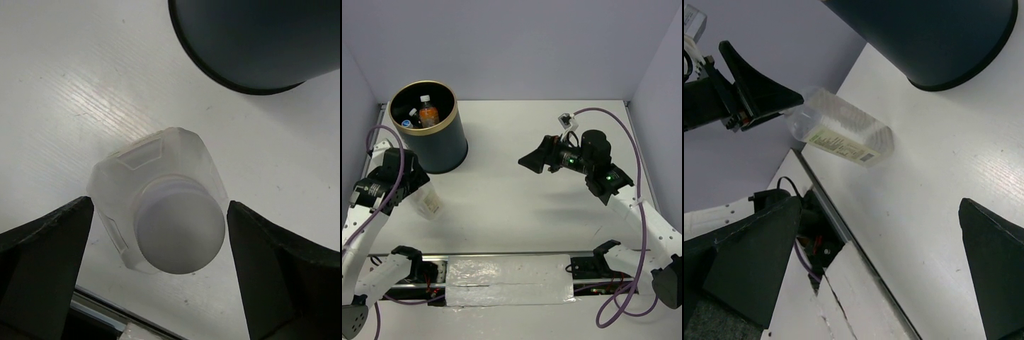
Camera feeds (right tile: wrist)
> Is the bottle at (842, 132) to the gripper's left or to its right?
left
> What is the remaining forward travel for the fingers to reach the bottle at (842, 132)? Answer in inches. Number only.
10.2
